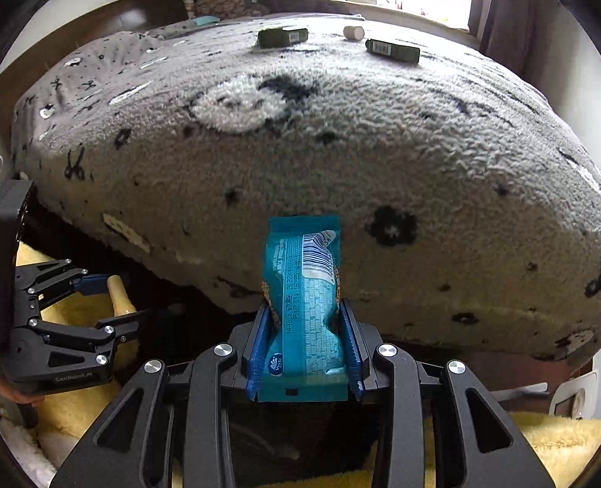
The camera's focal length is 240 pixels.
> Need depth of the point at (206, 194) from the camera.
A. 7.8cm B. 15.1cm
B
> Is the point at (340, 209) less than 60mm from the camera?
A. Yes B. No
B
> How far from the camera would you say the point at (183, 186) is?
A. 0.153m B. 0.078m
A
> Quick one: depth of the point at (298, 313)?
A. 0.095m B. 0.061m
A
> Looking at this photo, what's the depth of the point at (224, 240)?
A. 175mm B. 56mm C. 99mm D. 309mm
A
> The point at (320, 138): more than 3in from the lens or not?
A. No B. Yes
B
